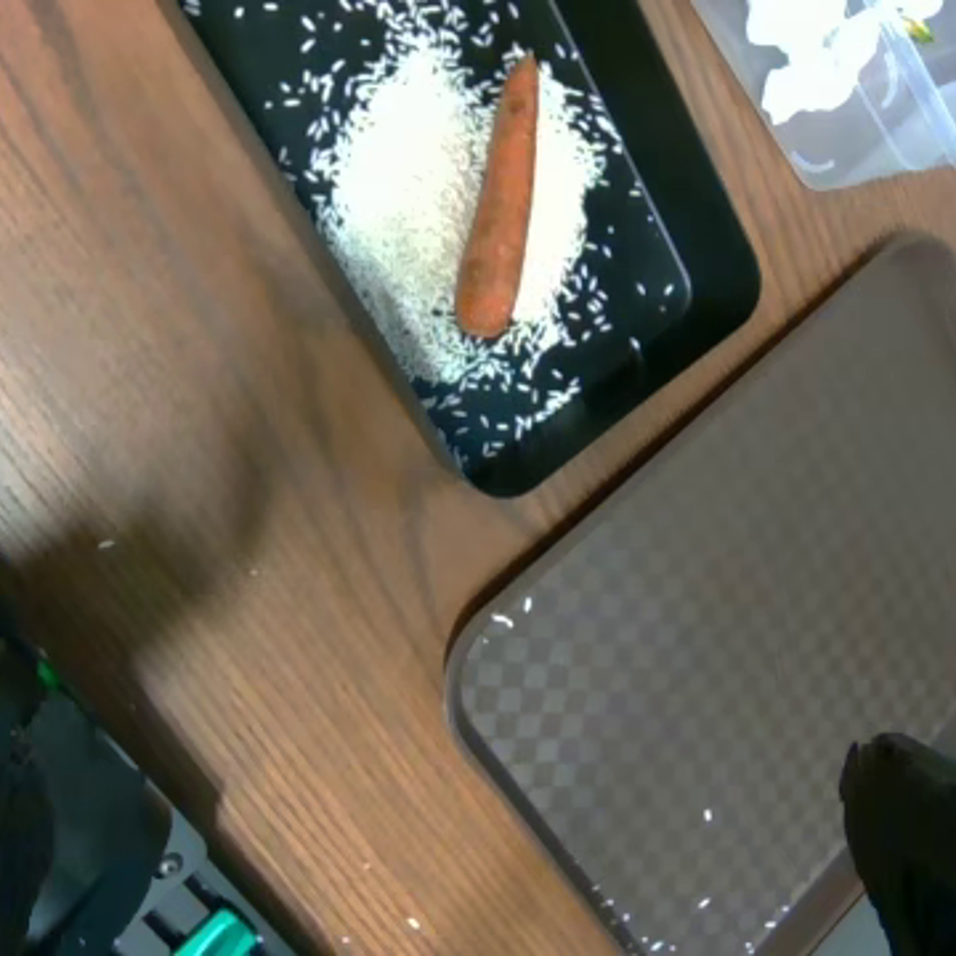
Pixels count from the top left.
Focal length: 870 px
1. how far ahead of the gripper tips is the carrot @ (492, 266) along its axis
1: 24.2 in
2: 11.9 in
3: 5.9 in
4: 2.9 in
2
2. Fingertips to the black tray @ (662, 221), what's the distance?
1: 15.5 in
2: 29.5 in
1
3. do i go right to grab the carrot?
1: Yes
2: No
1
